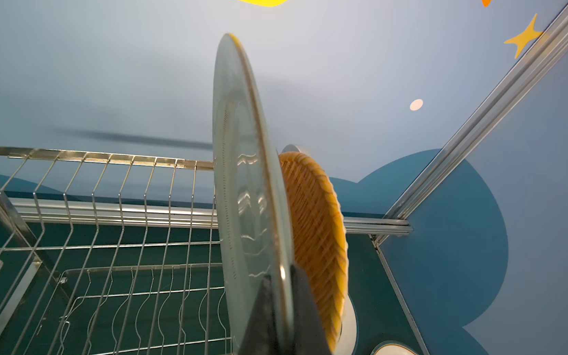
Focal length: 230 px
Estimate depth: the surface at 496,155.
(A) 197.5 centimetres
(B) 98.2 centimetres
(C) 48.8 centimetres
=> C
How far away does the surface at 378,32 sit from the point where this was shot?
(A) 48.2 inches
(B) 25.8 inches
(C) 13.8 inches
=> C
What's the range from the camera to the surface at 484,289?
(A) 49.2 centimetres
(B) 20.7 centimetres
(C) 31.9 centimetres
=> A
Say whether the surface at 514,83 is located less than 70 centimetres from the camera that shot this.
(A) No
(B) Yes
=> B
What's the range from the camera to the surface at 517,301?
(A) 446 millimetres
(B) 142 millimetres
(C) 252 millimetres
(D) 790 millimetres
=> A
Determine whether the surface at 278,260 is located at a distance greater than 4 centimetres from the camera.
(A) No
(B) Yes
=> B
